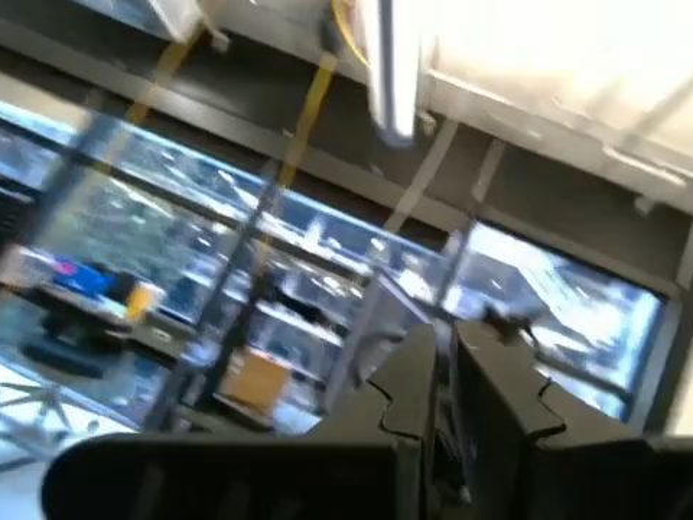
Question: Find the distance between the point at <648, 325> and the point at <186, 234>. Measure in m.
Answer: Straight line: 3.41 m.

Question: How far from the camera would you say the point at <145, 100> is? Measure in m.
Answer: The point at <145, 100> sits about 3.57 m away.

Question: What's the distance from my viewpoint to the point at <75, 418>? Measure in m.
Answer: Approximately 3.08 m.

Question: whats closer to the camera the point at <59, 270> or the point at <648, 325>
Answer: I'd say the point at <59, 270>.

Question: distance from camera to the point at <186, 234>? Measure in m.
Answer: Somewhere near 3.53 m.

